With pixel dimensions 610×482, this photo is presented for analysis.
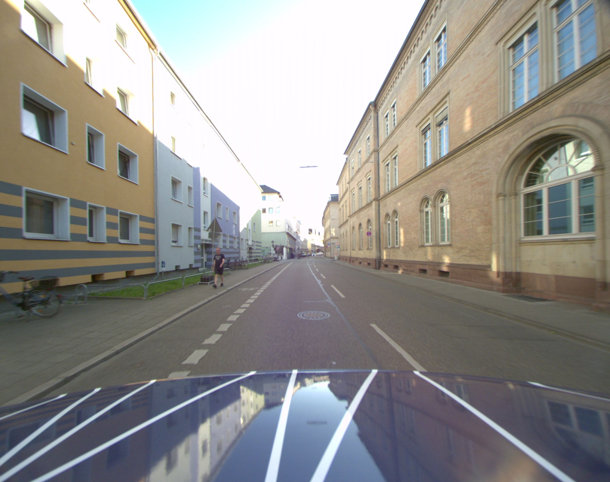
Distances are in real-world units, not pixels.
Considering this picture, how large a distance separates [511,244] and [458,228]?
8.22 ft

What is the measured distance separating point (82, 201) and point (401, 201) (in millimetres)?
16351

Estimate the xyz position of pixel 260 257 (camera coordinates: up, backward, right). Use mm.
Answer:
(-2705, -38493, -7467)

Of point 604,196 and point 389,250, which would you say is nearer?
point 604,196

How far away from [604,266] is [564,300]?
1.66 metres

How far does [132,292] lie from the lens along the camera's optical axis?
8611 millimetres

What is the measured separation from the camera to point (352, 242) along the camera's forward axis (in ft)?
95.0

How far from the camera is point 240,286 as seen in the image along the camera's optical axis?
11789 millimetres

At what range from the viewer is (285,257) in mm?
54246

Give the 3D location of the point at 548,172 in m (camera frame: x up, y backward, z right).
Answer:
(2.07, -7.67, 7.47)

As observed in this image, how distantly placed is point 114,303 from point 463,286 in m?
12.9

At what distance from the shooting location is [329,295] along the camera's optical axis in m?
8.60

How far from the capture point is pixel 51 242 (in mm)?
6998

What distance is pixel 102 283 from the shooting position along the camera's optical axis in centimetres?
847

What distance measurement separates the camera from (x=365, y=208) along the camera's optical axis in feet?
76.2

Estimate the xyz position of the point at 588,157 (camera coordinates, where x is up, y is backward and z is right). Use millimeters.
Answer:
(2132, -6524, 7307)

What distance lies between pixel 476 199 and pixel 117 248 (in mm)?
14497

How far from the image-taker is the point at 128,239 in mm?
10429

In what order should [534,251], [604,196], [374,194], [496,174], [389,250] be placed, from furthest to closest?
[374,194], [389,250], [496,174], [534,251], [604,196]

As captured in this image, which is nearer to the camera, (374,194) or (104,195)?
(104,195)

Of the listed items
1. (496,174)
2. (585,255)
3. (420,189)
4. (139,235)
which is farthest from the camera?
(420,189)

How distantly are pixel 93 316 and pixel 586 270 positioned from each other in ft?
42.1

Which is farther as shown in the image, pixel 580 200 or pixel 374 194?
pixel 374 194
